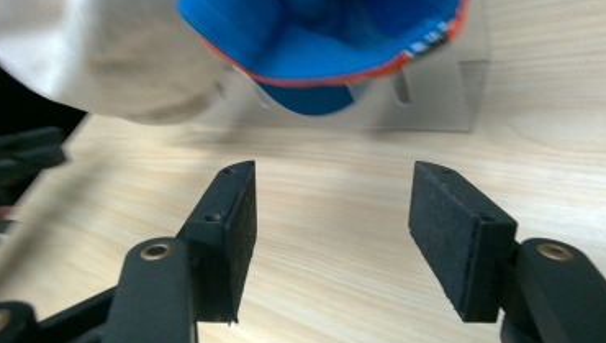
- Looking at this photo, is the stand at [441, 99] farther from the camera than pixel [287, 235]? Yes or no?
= No
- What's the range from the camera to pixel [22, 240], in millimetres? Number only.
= 432
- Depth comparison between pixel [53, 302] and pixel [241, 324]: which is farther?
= pixel [53, 302]
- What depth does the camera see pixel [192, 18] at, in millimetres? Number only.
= 143
